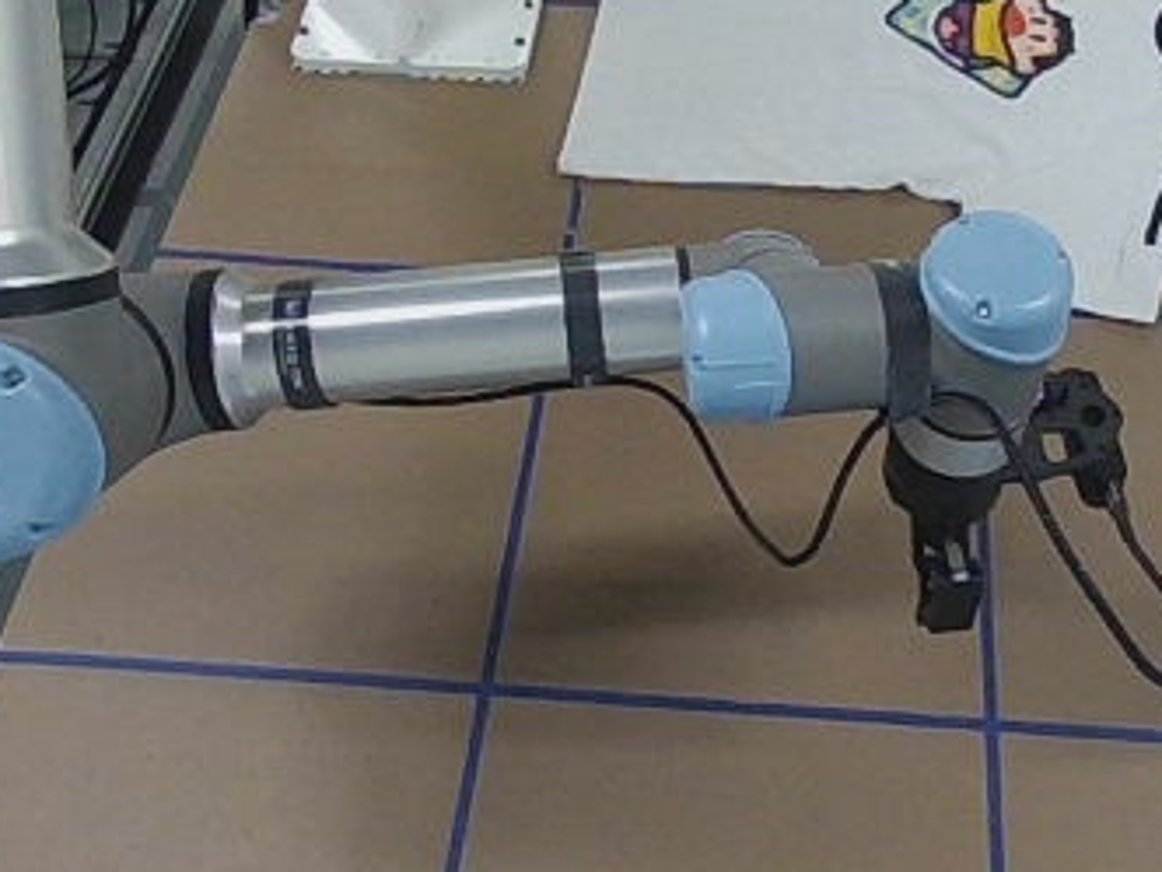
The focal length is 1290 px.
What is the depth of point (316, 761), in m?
0.994
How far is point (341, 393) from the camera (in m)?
0.749
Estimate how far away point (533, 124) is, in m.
1.382
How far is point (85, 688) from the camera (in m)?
1.028
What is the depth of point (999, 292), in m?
0.624
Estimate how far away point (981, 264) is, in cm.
63.3
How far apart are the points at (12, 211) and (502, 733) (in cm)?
57.8
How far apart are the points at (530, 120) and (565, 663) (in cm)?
60.7
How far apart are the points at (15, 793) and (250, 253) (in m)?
0.521
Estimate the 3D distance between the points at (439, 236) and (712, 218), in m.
0.273
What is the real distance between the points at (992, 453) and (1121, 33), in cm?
89.8
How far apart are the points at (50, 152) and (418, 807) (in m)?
0.589
